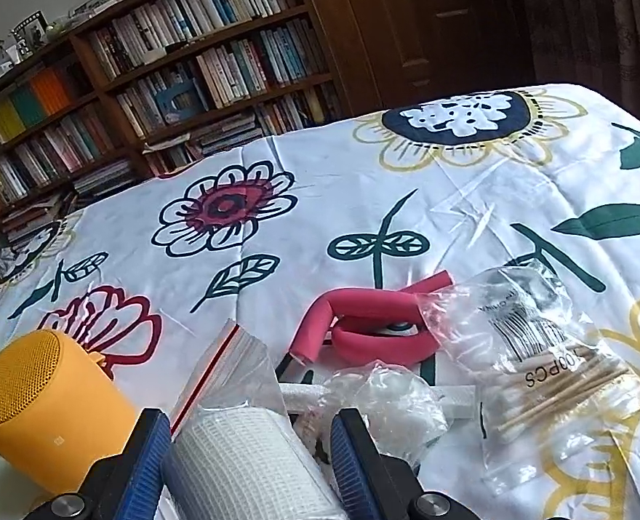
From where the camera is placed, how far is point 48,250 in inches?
19.29

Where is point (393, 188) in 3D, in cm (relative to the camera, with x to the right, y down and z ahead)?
(6.0, -5.8, 35.6)

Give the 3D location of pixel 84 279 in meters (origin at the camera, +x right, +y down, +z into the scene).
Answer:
(-0.228, 0.016, 0.392)

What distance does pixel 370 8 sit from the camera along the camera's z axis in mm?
1486

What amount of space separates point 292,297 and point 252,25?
4.442 ft

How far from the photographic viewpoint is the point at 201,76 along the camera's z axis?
1453 millimetres

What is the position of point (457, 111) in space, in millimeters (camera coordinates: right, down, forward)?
(144, -153, 430)

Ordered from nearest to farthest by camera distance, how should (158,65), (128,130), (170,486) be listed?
(170,486)
(158,65)
(128,130)

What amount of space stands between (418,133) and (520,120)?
4.17 inches

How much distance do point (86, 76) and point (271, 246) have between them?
1.53 m

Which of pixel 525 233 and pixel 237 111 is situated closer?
pixel 525 233

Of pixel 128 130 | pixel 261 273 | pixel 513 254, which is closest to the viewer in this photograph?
pixel 513 254

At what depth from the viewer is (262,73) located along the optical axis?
1474 mm

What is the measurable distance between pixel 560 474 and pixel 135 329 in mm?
282

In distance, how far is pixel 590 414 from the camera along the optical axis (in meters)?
0.17

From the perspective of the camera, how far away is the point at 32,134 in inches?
59.71

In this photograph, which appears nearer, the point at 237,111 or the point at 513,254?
the point at 513,254

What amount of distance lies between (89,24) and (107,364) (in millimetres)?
1478

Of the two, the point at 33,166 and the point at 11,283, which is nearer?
the point at 11,283

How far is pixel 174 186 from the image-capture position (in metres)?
0.49

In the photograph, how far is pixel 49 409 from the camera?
6.20 inches

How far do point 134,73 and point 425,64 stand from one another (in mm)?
1078

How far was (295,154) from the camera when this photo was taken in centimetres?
45.1
